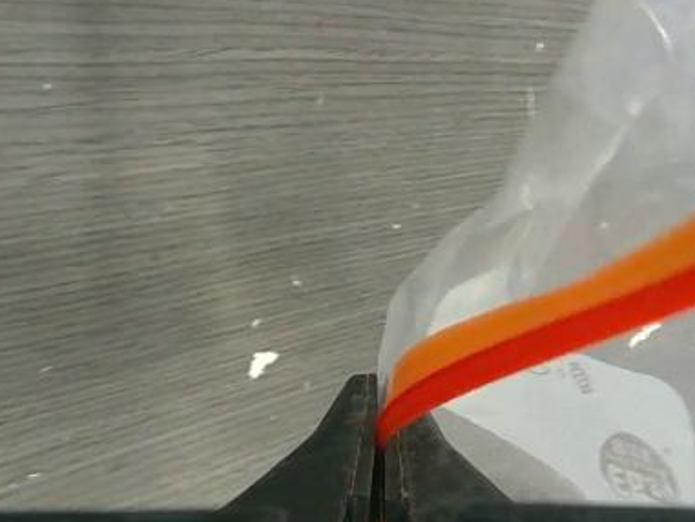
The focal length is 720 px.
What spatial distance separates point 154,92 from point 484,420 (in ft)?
0.62

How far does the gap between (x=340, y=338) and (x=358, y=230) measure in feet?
0.12

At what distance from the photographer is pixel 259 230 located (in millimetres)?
215

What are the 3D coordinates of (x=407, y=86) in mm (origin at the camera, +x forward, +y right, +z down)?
(247, 21, -59)

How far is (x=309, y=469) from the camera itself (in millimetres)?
94

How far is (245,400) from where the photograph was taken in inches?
8.54

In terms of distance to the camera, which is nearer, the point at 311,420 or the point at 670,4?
the point at 311,420

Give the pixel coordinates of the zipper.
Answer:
[661,265]

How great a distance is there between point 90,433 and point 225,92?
0.10m

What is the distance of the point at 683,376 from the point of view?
426 millimetres

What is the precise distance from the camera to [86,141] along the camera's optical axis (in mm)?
182

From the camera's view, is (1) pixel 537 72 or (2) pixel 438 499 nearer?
(2) pixel 438 499

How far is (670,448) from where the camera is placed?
0.41 metres

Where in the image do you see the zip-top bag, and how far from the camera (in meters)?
(661, 37), 0.357 meters

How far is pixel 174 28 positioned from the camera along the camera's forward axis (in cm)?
19.4

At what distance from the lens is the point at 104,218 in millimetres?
186

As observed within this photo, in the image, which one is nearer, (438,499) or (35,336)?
(438,499)

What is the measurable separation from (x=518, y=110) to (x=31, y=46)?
0.18 metres

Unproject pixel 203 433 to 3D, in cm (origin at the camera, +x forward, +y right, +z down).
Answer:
(20.9, -4.2, 5.1)
